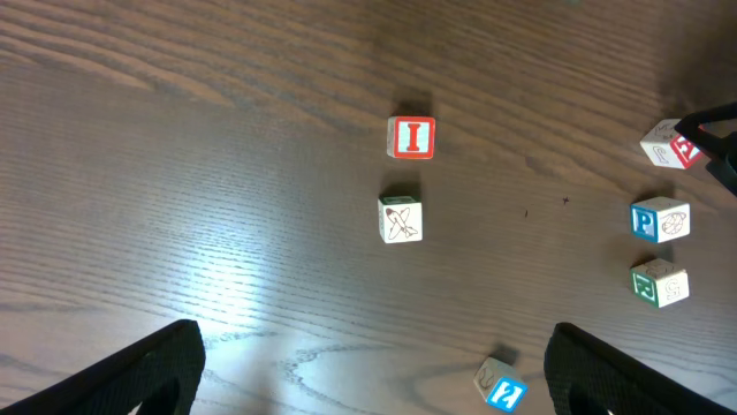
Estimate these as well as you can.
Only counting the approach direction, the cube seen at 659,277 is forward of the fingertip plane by 19.9 cm.
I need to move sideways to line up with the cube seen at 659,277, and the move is 25.7 cm right.
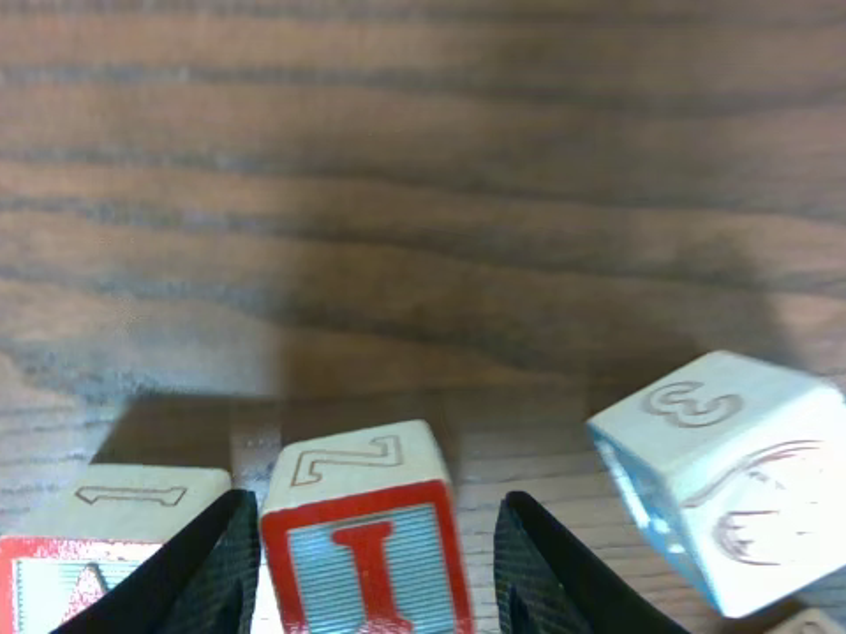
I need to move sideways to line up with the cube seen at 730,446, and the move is 5.6 cm right.
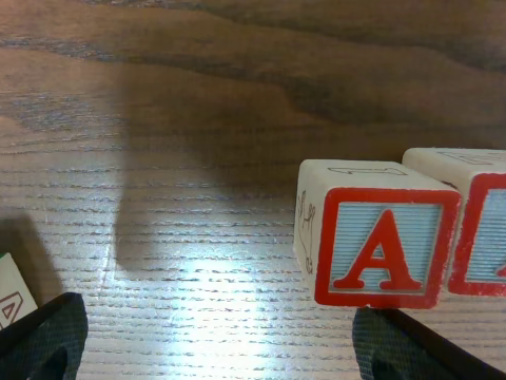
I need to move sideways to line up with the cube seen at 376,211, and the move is 3.6 cm right.
